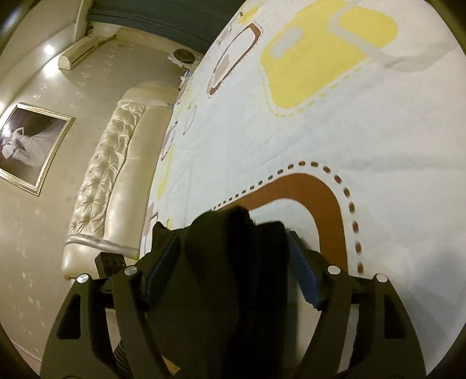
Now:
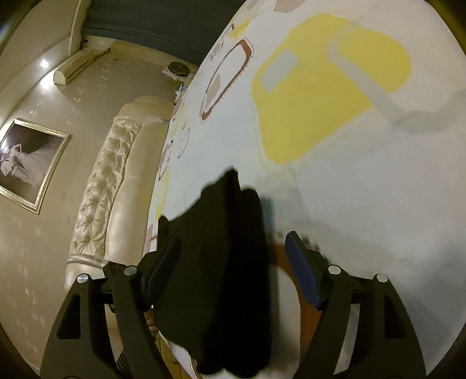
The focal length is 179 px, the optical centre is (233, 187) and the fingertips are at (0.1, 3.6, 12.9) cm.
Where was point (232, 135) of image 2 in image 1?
[243, 97]
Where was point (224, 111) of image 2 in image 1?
[233, 82]
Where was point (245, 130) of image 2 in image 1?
[256, 91]
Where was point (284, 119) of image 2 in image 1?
[292, 75]
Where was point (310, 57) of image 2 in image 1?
[313, 31]
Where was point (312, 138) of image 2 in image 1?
[317, 84]
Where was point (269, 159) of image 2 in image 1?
[279, 106]
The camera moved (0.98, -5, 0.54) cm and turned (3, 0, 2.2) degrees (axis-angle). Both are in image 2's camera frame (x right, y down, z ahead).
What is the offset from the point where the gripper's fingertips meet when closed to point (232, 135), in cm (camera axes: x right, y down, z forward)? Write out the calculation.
In image 1: (243, 97)
Lens distortion: too large to triangulate
Depth by eye ~ 26.6 cm
Right of the camera ~ -0.1 cm
Down from the camera ~ -7.9 cm
Offset = (right, down, depth) - fingertips = (-0.1, -7.9, 26.6) - (0.1, 3.6, 12.9) = (-0.2, -11.5, 13.7) cm
If I closed now, would that point be between the fingertips? no
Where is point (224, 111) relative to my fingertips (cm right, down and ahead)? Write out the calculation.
In image 1: (233, 82)
Lens distortion: too large to triangulate
Depth by eye ~ 32.6 cm
Right of the camera ~ -1.6 cm
Down from the camera ~ -14.7 cm
Offset = (right, down, depth) - fingertips = (-1.6, -14.7, 32.6) - (0.1, 3.6, 12.9) = (-1.7, -18.3, 19.7) cm
If I closed now, would that point be between the fingertips? no
